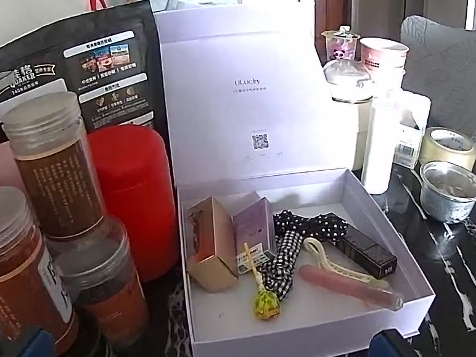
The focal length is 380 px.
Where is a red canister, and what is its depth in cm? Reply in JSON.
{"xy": [136, 203], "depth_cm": 34.6}
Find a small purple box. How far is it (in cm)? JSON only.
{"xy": [253, 227], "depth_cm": 41.9}
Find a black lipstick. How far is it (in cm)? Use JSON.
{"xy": [364, 249], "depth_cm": 37.5}
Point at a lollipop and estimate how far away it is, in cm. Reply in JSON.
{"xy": [267, 304], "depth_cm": 34.4}
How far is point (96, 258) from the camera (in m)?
0.287
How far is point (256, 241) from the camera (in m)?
0.399
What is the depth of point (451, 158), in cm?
50.4
